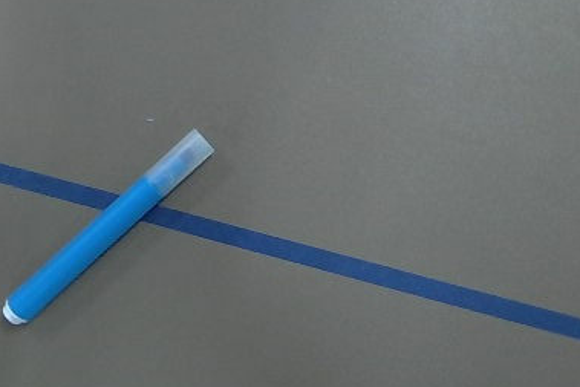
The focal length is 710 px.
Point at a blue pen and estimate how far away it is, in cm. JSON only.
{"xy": [192, 152], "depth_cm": 35.2}
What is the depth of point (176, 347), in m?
0.353
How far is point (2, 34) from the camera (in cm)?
37.4
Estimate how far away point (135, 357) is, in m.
0.354
